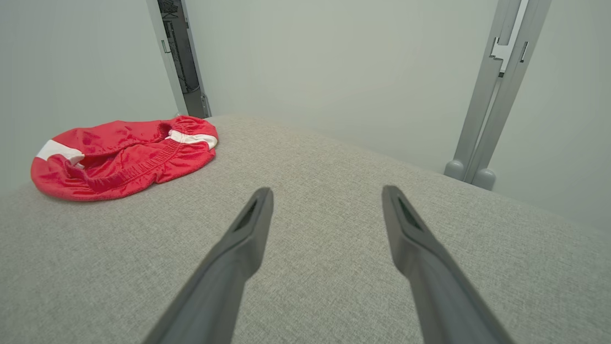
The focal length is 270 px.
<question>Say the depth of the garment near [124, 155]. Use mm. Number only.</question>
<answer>379</answer>
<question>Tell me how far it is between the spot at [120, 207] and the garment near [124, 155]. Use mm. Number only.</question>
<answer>109</answer>
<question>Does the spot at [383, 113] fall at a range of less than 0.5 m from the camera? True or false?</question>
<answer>false</answer>
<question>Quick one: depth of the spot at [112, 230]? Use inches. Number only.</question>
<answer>10.7</answer>
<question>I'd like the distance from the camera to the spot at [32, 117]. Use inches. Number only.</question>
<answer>25.2</answer>
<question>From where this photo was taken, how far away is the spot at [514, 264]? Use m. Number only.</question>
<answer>0.214</answer>
